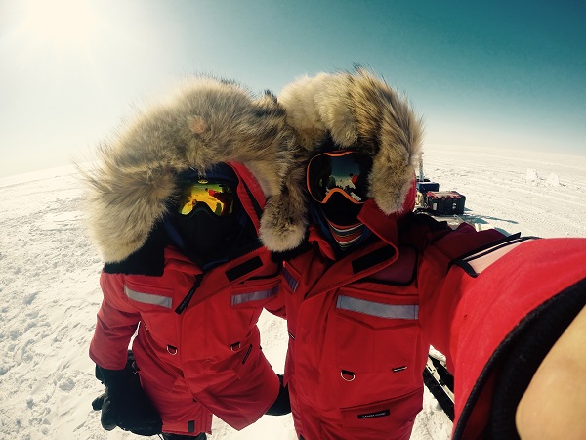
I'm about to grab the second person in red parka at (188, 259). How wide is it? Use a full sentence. The second person in red parka at (188, 259) is roughly 531 millimeters across.
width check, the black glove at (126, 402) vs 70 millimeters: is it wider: Yes
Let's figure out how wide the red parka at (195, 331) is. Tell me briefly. The width of the red parka at (195, 331) is 525 millimeters.
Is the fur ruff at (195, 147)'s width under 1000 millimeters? Yes
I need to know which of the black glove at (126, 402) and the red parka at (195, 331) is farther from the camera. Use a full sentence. As for the black glove at (126, 402) and the red parka at (195, 331), the farther away is the black glove.
